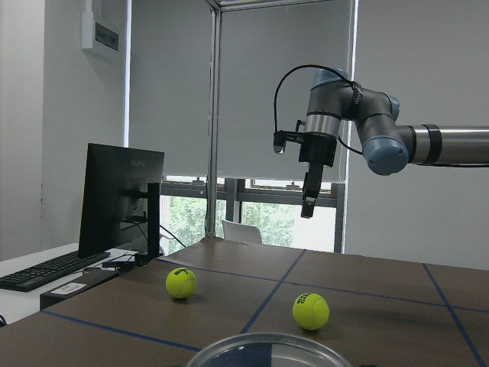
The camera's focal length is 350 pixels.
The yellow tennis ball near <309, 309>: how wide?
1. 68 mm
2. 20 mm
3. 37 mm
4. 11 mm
1
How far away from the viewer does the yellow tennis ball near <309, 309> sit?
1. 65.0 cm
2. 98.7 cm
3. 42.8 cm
1
